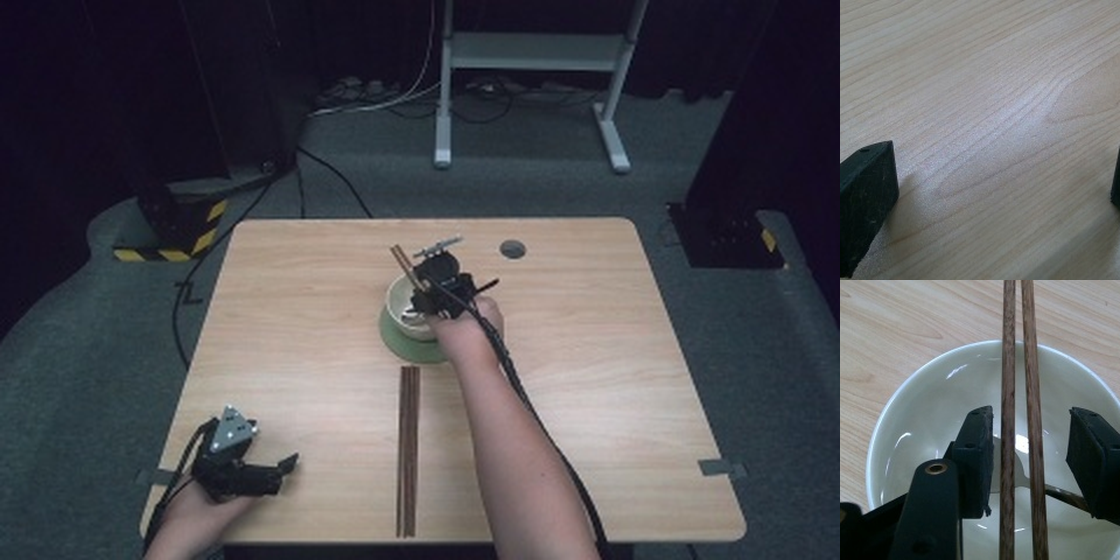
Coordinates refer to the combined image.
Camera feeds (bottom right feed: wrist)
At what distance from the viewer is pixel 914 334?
22.9 cm

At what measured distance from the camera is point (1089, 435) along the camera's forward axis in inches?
3.18

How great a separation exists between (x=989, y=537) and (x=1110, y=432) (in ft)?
0.339

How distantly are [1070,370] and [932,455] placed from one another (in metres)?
0.094

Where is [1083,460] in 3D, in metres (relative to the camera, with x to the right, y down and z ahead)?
(0.036, 0.014, 0.085)

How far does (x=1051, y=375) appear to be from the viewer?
0.138 m

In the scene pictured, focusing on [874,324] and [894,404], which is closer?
[894,404]

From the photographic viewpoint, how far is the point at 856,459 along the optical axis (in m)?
0.188

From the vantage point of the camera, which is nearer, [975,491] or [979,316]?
[975,491]

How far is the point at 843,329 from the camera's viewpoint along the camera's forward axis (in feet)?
0.767

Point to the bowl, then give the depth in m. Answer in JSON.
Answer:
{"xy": [909, 414], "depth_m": 0.135}

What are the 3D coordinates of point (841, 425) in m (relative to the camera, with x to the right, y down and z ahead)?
(-0.100, 0.004, 0.198)

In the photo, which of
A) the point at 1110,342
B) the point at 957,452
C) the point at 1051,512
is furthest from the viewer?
the point at 1110,342

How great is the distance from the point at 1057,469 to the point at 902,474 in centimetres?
9.7

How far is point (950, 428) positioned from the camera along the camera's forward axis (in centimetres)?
16.5

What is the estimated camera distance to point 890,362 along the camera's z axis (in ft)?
0.717

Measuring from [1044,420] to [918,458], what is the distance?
8.1 centimetres

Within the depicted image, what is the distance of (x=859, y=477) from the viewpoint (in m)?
0.182
